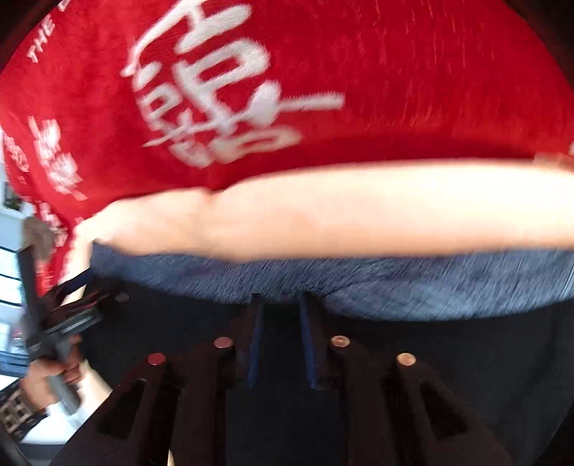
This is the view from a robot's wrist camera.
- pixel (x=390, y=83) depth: 8.4 centimeters.
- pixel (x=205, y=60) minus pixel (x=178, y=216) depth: -13.8 centimeters.
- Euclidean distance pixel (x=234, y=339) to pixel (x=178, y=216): 19.4 centimeters.
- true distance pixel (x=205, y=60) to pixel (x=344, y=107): 9.0 centimeters.
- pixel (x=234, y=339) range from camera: 7.9 centimeters.
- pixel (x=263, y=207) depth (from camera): 17.6 centimeters.
